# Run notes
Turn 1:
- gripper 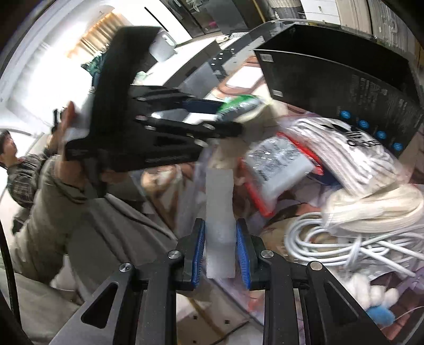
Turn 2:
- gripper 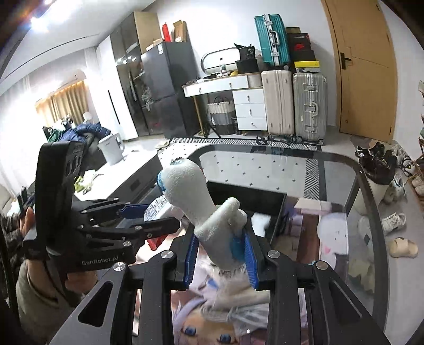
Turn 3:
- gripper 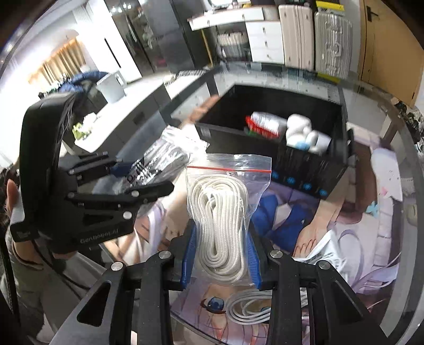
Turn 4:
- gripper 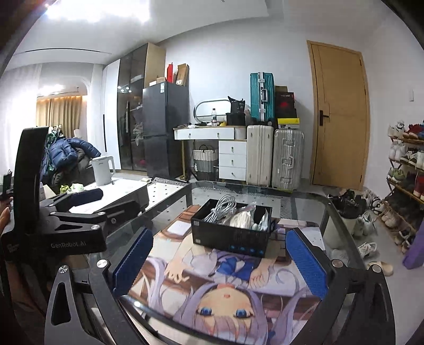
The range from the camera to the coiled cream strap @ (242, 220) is 355 mm.
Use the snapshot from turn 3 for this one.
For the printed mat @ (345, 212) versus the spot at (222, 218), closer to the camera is the spot at (222, 218).
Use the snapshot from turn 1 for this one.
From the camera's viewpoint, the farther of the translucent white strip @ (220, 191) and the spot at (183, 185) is the spot at (183, 185).
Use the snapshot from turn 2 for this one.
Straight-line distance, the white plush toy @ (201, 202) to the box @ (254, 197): 235 mm.
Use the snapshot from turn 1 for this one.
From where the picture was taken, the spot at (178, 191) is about 193 mm away.
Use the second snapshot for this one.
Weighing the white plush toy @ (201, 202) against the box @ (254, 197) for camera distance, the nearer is the white plush toy.
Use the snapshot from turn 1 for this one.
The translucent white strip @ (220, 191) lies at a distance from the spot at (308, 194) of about 76 mm.
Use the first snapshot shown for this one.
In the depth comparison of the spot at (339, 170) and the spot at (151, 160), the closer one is the spot at (339, 170).
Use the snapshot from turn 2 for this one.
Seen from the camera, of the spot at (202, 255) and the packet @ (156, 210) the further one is the spot at (202, 255).
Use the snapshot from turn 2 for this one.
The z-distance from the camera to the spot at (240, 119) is 1702 mm.
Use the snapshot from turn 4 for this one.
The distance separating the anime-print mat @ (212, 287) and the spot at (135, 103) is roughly 2793 mm.
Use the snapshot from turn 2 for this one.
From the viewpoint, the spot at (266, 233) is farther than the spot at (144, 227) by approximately 143 mm.
